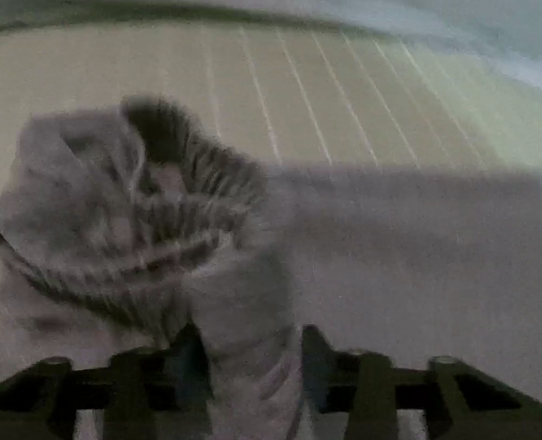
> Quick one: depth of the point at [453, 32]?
Maybe 45.1 centimetres.
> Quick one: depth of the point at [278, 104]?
Maybe 30.7 centimetres.
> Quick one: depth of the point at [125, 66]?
Maybe 30.6 centimetres.
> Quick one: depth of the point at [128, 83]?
Maybe 29.3 centimetres.
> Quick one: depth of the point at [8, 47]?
Maybe 30.6 centimetres.
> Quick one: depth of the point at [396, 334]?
Maybe 19.6 centimetres.
